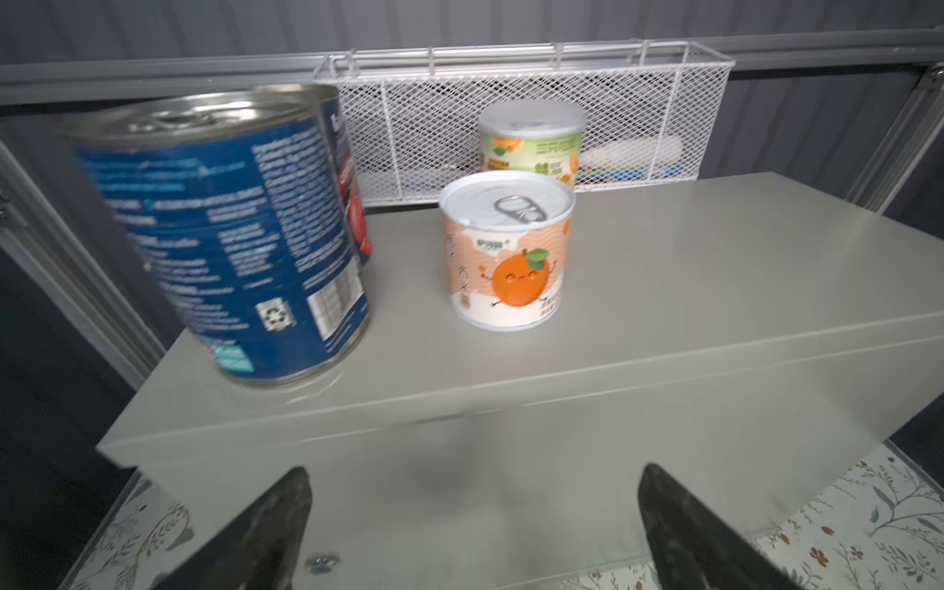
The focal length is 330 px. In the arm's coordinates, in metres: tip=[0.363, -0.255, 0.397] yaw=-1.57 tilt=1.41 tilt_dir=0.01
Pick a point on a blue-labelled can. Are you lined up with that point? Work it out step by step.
Blue-labelled can: at (211, 170)
Going straight down, the gripper lands at: (472, 541)
Offset right in the image ≈ -0.083 m
Offset up in the image ≈ 0.066 m
Image right, in the arm's axes = (cos(yaw), sin(yaw)) = (cos(-1.57), sin(-1.57)) = (0.001, -1.000)
Image up, in the arm's axes = (-sin(yaw), cos(yaw)) = (1.000, 0.001)
Move = offset right × image right + offset up × image up = -0.083 × (0.001, -1.000) + 0.066 × (1.000, 0.001) = (0.066, 0.083) m
New position = tip + move = (0.363, -0.255) + (0.066, 0.083) = (0.429, -0.172) m
Length of the move = √(0.066² + 0.083²) = 0.106 m
Lined up (within 0.02 m)? 0.106 ≥ 0.02, so no
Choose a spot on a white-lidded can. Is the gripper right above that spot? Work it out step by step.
White-lidded can: at (506, 212)
Going straight down, the gripper lands at: (472, 541)
Offset right in the image ≈ 0.020 m
Offset up in the image ≈ 0.117 m
Image right, in the arm's axes = (cos(yaw), sin(yaw)) = (cos(-1.57), sin(-1.57)) = (0.001, -1.000)
Image up, in the arm's axes = (-sin(yaw), cos(yaw)) = (1.000, 0.001)
Move = offset right × image right + offset up × image up = 0.020 × (0.001, -1.000) + 0.117 × (1.000, 0.001) = (0.117, -0.020) m
New position = tip + move = (0.363, -0.255) + (0.117, -0.020) = (0.480, -0.275) m
Length of the move = √(0.117² + (-0.020)²) = 0.119 m
Lined up (within 0.02 m)? 0.119 ≥ 0.02, so no
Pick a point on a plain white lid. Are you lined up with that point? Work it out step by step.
Plain white lid: at (529, 119)
Going straight down, the gripper lands at: (472, 541)
Offset right in the image ≈ 0.041 m
Offset up in the image ≈ 0.192 m
Image right, in the arm's axes = (cos(yaw), sin(yaw)) = (cos(-1.57), sin(-1.57)) = (0.001, -1.000)
Image up, in the arm's axes = (-sin(yaw), cos(yaw)) = (1.000, 0.001)
Move = offset right × image right + offset up × image up = 0.041 × (0.001, -1.000) + 0.192 × (1.000, 0.001) = (0.192, -0.041) m
New position = tip + move = (0.363, -0.255) + (0.192, -0.041) = (0.555, -0.296) m
Length of the move = √(0.192² + (-0.041)²) = 0.196 m
Lined up (within 0.02 m)? 0.196 ≥ 0.02, so no
